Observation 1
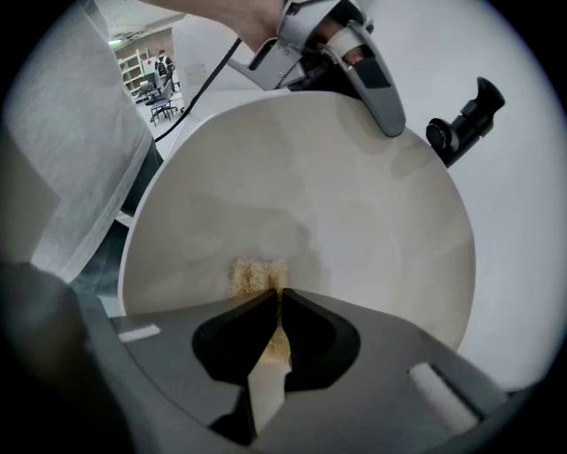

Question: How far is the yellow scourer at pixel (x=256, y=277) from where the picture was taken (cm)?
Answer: 12.4

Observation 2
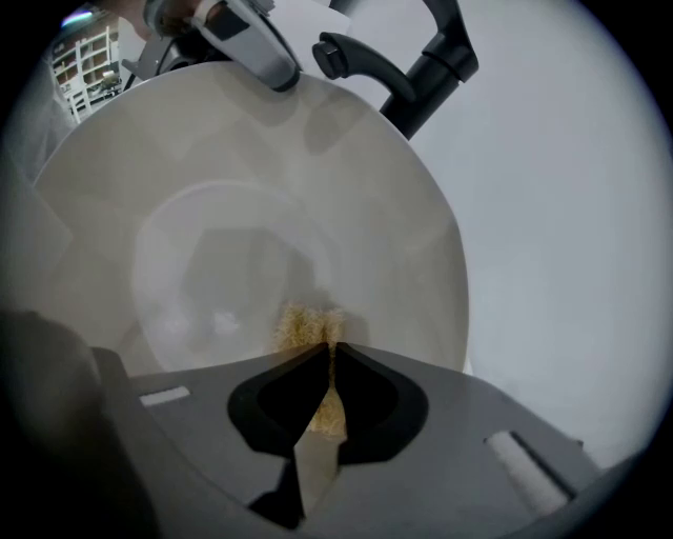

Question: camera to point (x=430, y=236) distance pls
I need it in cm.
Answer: 10.4

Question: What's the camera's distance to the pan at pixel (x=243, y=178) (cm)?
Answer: 12.3

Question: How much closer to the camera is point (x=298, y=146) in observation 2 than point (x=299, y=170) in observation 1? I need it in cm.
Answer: 3.4

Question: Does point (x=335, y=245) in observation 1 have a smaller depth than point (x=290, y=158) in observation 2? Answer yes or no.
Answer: No

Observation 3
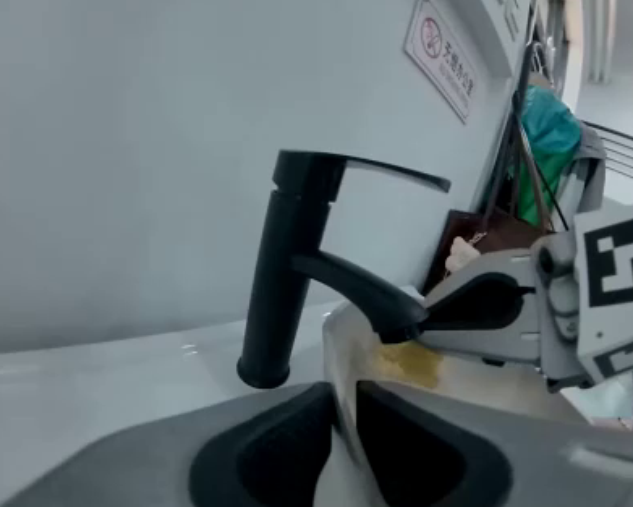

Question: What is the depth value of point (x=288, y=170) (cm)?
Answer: 13.3

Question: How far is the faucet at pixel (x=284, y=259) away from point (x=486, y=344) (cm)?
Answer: 15.1

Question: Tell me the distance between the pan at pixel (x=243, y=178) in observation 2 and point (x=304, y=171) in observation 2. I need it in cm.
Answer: 5.7

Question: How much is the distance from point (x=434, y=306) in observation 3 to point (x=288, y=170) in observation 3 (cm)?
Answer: 15.5

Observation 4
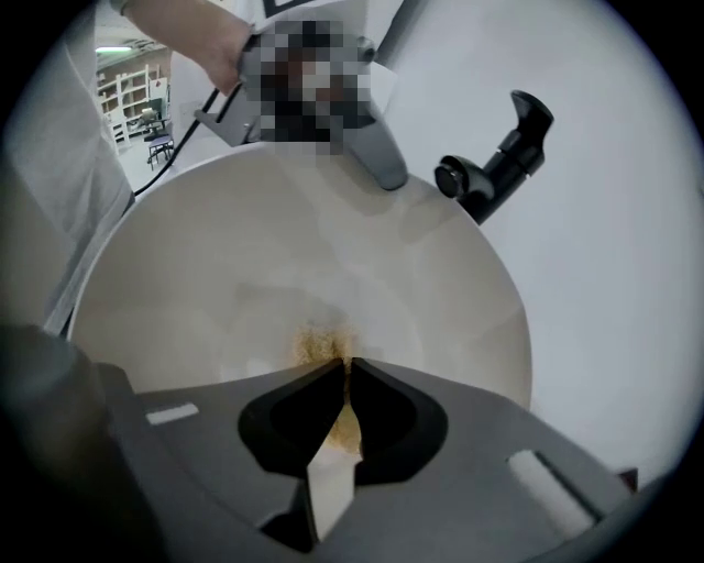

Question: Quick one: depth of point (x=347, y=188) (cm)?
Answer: 13.8

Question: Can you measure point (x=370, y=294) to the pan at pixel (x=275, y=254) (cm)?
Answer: 10.0

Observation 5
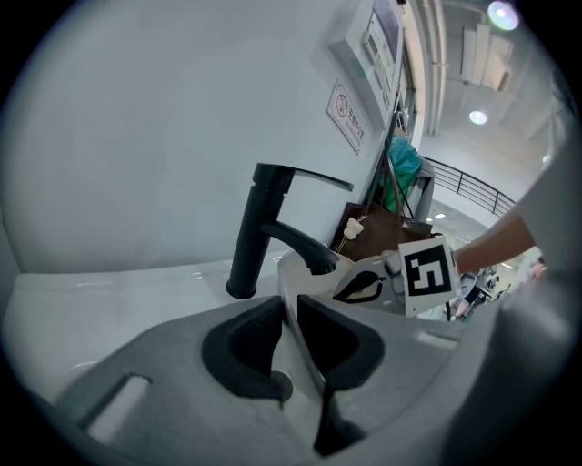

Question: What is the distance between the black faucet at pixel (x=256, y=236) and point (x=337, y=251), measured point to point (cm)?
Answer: 47.0

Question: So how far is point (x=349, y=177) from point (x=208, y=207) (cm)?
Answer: 46.9

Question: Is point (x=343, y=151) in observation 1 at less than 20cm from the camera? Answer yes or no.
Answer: Yes

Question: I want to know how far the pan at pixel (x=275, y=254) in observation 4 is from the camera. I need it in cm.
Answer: 15.1

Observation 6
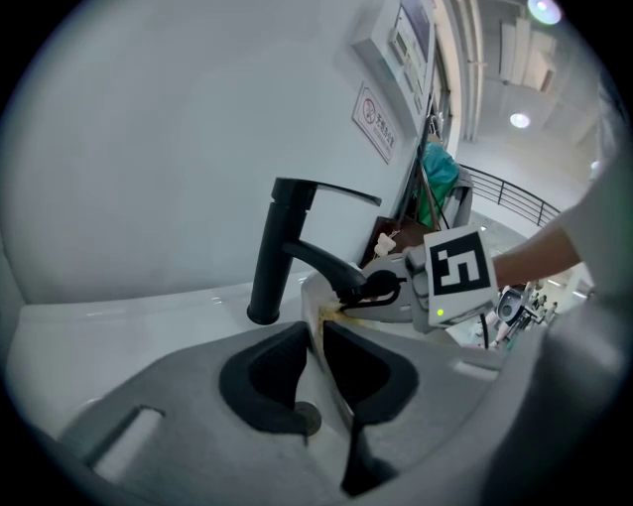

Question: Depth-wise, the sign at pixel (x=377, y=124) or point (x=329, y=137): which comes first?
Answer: point (x=329, y=137)

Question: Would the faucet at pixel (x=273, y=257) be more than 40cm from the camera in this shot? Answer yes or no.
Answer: No

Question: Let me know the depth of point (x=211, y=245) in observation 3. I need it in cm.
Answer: 22.8

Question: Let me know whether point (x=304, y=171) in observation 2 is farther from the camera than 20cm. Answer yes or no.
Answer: No

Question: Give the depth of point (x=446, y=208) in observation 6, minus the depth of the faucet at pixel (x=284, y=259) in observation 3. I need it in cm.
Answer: 41.5

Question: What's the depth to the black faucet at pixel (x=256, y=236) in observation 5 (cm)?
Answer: 14.3

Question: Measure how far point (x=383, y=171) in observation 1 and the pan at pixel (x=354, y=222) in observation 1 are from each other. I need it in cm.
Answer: 7.4

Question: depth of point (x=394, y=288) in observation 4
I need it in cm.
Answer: 16.4

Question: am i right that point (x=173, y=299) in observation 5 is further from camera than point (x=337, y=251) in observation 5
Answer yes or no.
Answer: No

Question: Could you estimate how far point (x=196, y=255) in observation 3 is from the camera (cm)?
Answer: 22.2

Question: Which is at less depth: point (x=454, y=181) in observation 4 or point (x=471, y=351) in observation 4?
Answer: point (x=454, y=181) in observation 4

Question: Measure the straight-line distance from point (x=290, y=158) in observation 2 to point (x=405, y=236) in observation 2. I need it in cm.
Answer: 11.8

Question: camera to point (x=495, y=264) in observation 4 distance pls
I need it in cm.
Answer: 12.0

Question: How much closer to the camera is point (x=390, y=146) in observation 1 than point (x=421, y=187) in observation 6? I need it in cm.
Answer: 36.8

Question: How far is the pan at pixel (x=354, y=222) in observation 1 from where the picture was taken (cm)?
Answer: 15.8

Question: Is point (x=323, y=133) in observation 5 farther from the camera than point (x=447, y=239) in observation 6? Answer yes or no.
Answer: Yes

